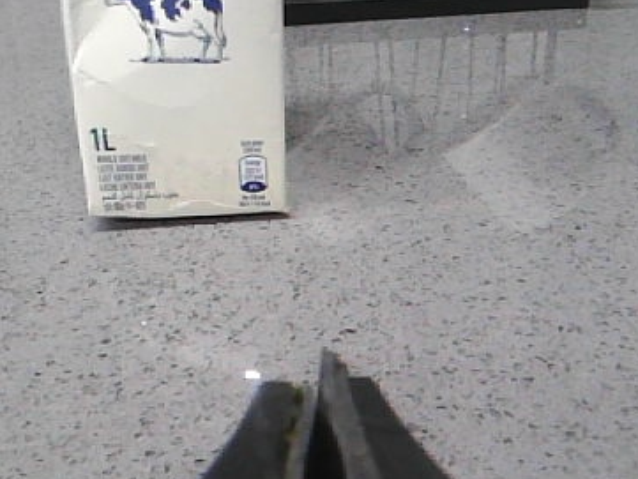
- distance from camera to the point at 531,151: 37.7 centimetres
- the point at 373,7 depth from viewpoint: 58.4 centimetres
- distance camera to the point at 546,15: 58.8 centimetres
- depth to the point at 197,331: 26.0 centimetres
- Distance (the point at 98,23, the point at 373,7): 32.9 centimetres
